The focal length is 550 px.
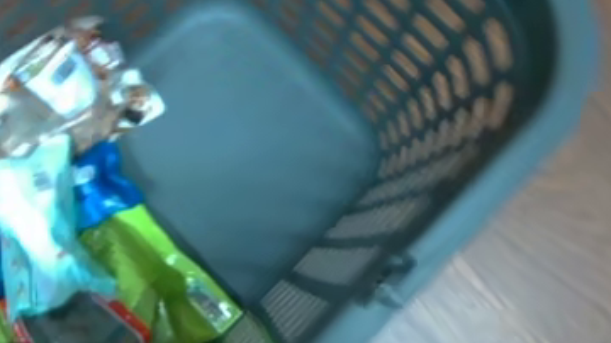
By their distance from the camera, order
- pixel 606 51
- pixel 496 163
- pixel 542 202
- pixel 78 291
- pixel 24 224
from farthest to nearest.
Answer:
pixel 606 51
pixel 542 202
pixel 78 291
pixel 24 224
pixel 496 163

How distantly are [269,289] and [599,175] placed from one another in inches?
13.35

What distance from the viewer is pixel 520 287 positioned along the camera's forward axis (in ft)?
1.644

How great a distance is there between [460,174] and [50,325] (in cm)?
30.8

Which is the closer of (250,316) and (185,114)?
(250,316)

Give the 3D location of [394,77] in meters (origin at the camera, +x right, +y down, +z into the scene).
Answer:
(0.064, -0.068, 0.401)

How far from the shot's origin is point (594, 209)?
522mm

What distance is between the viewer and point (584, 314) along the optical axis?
1.643 feet

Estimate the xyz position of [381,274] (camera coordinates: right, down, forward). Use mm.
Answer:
(30, 41, 217)

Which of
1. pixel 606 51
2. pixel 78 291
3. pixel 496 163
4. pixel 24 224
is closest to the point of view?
pixel 496 163

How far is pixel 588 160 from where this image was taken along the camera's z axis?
533mm

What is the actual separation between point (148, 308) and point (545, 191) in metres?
0.373

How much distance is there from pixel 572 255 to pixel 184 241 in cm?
35.6

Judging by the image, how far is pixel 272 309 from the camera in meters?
0.359

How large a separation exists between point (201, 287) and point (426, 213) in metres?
0.257

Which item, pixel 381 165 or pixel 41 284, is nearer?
pixel 41 284

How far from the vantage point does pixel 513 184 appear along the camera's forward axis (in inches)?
9.00

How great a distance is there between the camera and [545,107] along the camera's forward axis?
23.5cm

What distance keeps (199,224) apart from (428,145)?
0.687 ft

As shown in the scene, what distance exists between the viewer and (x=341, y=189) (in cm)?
48.2

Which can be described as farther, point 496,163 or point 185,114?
point 185,114

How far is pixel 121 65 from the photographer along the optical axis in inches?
16.46

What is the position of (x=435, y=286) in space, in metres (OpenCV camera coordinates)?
(0.117, 0.103, 0.495)
